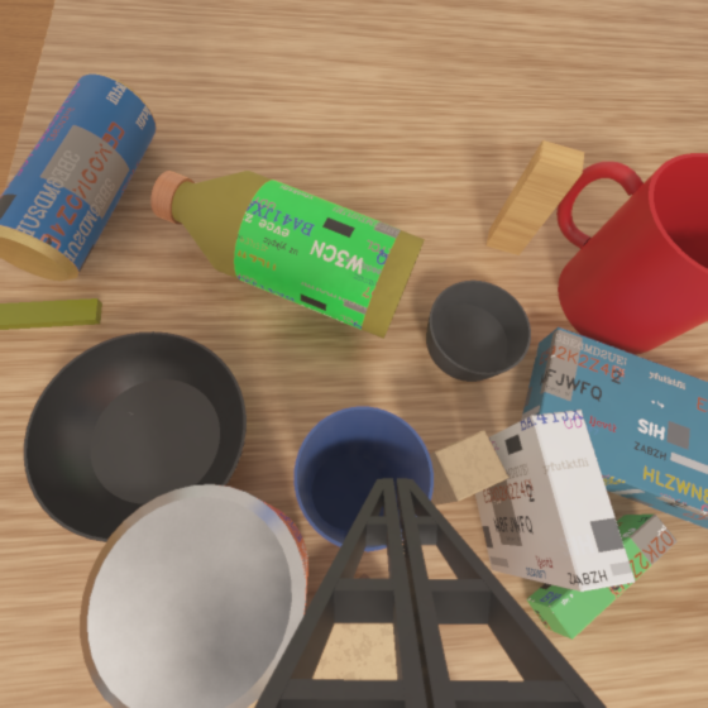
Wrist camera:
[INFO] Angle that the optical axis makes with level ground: 68°
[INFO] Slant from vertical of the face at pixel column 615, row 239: 0°
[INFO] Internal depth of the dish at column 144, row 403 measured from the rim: 2.9 cm
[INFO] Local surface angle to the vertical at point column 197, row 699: 90°
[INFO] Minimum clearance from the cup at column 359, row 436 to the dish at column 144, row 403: 3.6 cm
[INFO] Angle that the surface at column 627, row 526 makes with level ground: 90°
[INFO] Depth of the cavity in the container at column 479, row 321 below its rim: 2.4 cm
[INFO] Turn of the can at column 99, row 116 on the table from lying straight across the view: 77°
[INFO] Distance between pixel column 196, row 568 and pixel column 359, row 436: 11.4 cm
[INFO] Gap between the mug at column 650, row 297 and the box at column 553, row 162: 0.8 cm
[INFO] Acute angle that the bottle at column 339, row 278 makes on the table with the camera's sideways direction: 22°
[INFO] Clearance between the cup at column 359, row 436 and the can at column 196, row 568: 0.6 cm
